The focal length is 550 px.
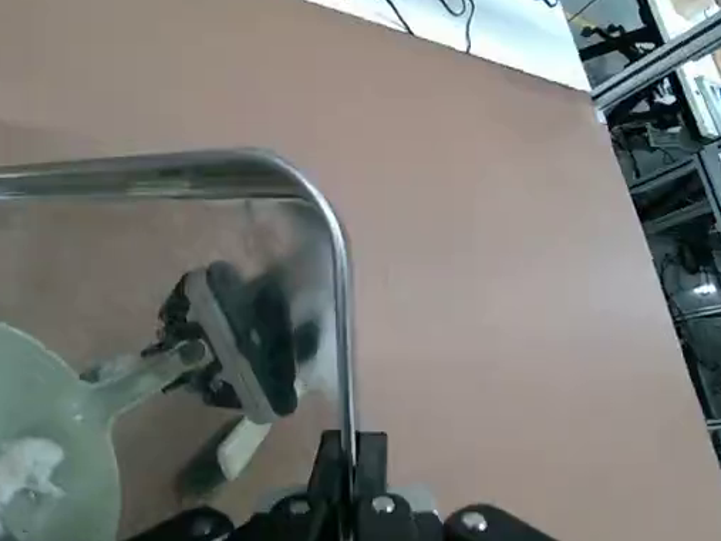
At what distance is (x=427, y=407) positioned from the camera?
0.61 meters

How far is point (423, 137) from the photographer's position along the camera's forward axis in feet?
2.46

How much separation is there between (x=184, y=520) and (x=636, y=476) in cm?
86.4

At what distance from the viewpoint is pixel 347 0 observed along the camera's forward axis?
0.74m

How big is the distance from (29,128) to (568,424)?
2.317ft

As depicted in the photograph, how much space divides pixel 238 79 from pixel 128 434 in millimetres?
486

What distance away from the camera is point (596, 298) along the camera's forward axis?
0.88m

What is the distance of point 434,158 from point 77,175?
63.2cm

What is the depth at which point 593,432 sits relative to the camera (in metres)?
0.77

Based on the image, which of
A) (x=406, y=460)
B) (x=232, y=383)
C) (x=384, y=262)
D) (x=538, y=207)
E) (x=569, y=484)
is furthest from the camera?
(x=538, y=207)

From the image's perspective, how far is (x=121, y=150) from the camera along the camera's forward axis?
1.642ft

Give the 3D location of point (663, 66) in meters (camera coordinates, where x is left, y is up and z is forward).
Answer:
(-0.581, 0.392, 1.014)

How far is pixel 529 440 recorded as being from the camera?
2.268 ft

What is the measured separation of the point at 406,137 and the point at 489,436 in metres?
0.40

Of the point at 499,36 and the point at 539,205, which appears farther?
the point at 499,36

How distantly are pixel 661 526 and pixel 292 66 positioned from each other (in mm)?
832

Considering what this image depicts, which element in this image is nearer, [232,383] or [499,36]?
[232,383]

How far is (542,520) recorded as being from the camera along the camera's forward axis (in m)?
0.66

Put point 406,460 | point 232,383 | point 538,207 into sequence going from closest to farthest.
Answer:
point 232,383 < point 406,460 < point 538,207

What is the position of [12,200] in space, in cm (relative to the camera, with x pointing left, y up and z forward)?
(11.4, 2.3, 18.5)

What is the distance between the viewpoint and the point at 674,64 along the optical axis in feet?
3.33

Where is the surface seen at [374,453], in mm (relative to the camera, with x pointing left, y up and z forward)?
(-4, -45, 136)

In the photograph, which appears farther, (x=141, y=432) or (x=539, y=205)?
(x=539, y=205)
